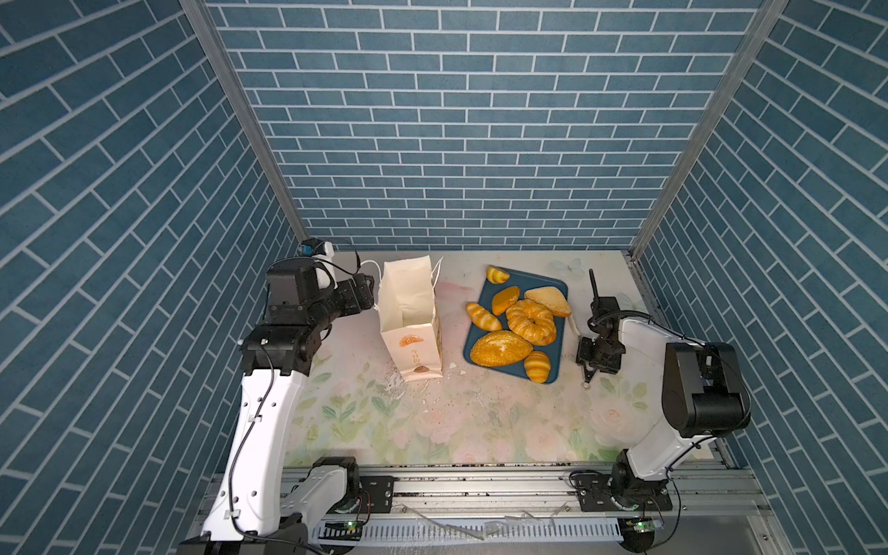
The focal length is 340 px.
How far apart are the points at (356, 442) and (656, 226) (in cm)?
114.5
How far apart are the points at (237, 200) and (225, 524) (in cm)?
76.7
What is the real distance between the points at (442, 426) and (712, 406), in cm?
57.9
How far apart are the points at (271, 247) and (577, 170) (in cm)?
95.8
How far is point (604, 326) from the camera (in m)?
0.735
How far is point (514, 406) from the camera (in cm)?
88.3
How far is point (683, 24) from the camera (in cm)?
75.4
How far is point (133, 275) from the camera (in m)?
0.585
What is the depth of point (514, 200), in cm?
111.1
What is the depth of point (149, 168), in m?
0.622
